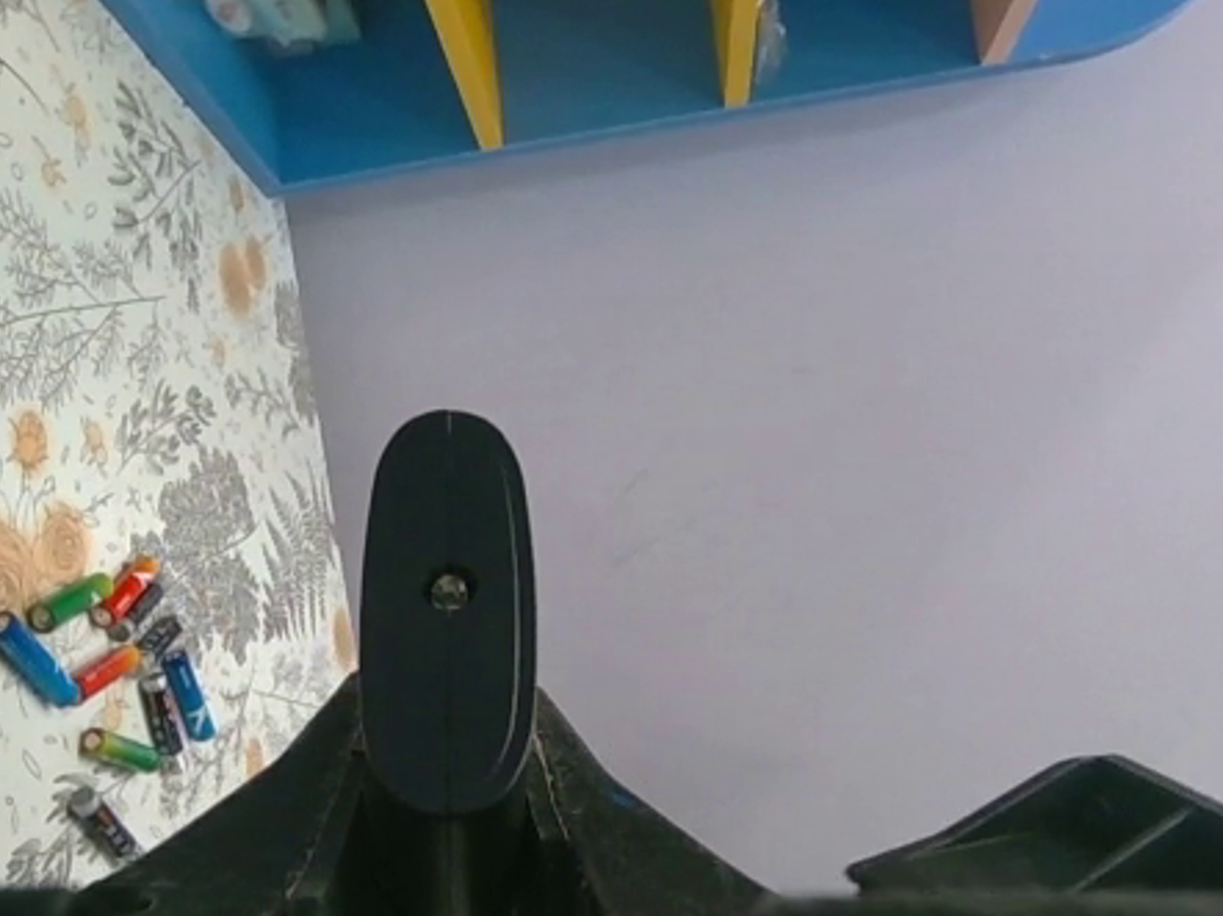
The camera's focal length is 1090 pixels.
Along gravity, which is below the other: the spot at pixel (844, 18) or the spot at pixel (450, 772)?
The spot at pixel (450, 772).
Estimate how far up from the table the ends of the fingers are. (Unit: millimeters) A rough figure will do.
176 millimetres.
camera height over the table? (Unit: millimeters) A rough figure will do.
207 millimetres.
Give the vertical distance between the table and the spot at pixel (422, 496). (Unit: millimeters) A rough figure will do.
187 millimetres.
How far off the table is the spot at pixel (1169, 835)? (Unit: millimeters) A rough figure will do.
304 millimetres.
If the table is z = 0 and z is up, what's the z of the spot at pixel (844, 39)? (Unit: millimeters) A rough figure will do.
330 millimetres.
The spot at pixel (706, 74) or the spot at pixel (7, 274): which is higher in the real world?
The spot at pixel (706, 74).
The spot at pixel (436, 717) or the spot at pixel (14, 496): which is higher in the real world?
The spot at pixel (436, 717).
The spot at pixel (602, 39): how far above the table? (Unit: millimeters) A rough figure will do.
204 millimetres.
